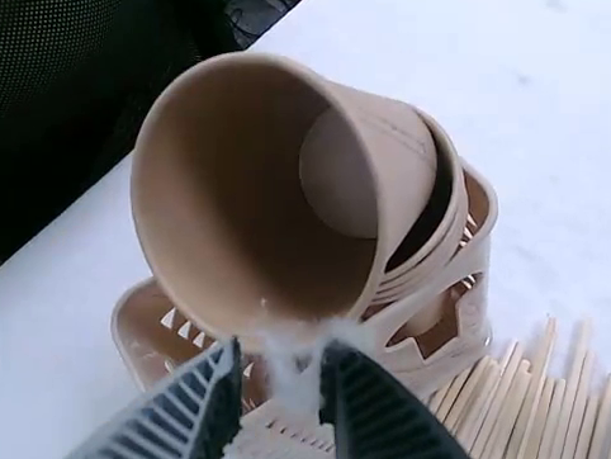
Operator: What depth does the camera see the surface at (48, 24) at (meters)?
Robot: 0.453
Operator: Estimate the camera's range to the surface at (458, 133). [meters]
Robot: 0.410
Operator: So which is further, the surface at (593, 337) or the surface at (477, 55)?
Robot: surface at (477, 55)
